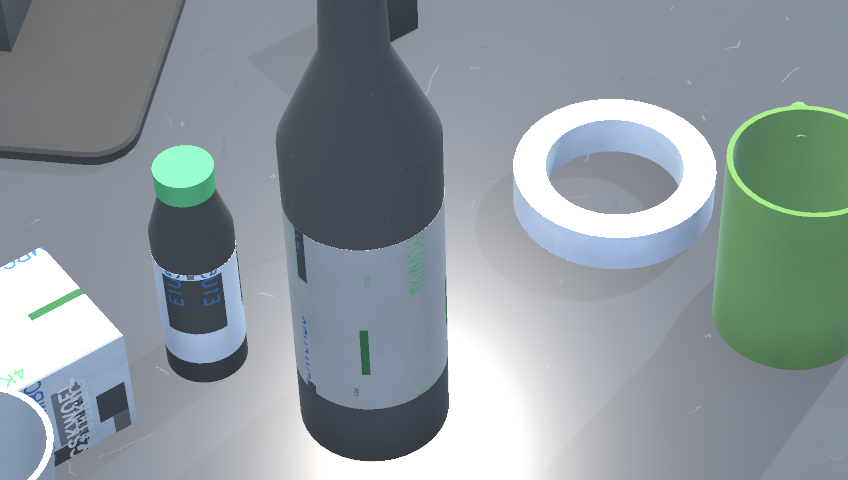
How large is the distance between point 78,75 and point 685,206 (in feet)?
1.209

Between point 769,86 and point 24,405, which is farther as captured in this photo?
point 769,86

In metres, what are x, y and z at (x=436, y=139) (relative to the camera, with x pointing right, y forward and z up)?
(0.006, 1.026, 0.045)

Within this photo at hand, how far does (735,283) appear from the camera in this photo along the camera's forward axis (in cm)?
115.7

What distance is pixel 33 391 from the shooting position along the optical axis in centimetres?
109.9

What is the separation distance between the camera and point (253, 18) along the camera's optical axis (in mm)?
1387

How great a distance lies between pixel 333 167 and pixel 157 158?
13.3 cm

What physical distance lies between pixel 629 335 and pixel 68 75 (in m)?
0.376

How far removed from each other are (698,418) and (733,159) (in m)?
0.132

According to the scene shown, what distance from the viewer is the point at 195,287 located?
1.130 m

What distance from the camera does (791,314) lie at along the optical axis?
3.767 ft

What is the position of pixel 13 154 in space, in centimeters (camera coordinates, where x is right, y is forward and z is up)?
(-23.3, 129.8, 4.9)

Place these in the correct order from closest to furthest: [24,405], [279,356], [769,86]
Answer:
[24,405] → [279,356] → [769,86]

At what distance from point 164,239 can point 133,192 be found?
0.570ft

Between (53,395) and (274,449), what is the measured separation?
4.54 inches

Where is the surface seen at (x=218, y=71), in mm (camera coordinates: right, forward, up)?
(-122, 1353, 100)

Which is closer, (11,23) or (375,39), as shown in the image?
(375,39)

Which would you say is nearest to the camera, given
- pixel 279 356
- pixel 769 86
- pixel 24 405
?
pixel 24 405

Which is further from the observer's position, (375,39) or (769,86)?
(769,86)

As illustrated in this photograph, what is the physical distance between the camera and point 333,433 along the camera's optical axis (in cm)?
113.3

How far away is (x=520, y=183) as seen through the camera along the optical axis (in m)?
1.245

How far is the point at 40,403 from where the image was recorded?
1.107 metres

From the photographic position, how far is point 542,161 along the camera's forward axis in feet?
4.124
